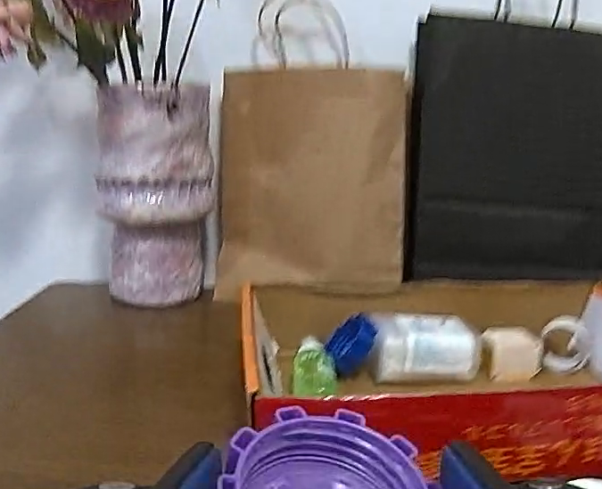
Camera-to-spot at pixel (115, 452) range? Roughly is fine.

41 centimetres.

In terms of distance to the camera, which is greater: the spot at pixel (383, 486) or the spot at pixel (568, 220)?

The spot at pixel (568, 220).

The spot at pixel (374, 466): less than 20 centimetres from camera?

Yes.

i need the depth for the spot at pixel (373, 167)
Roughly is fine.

71 centimetres.

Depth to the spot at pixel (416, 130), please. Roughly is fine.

68 centimetres.

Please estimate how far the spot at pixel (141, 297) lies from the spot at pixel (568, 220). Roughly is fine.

47 centimetres.

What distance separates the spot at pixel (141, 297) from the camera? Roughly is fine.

72 centimetres.

